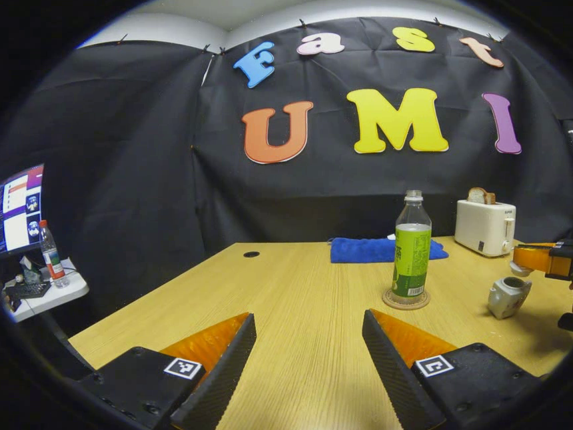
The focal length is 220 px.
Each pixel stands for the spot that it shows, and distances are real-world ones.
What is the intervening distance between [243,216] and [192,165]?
13.98 inches

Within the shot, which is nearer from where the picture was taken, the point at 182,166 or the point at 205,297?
the point at 205,297

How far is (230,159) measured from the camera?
2.662 ft

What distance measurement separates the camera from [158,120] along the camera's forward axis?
681 millimetres

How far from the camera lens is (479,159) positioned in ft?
1.58

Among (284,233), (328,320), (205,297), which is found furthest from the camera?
(284,233)

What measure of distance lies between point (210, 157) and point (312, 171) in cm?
44.3

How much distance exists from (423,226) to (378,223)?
0.41 meters

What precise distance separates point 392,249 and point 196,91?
1.17m

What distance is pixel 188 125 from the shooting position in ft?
2.66

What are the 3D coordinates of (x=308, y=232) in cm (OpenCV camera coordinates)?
(8.0, 7.1, 75.5)

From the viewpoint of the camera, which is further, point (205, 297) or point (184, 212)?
point (184, 212)

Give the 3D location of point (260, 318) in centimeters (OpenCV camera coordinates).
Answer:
(-4.6, 18.7, 30.0)

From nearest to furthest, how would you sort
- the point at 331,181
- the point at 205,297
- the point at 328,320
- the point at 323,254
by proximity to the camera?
the point at 328,320, the point at 205,297, the point at 323,254, the point at 331,181

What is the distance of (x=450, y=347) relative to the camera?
63 millimetres

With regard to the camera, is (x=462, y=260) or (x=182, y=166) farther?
(x=182, y=166)

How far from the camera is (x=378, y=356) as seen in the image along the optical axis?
86 millimetres

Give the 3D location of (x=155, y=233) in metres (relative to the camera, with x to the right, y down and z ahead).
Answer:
(-0.500, 0.071, 0.687)

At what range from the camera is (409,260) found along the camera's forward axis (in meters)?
0.27

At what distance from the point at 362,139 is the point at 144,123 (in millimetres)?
844

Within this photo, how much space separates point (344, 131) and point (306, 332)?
27.05 inches

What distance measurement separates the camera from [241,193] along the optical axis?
80.4 centimetres

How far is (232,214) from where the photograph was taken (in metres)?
0.85
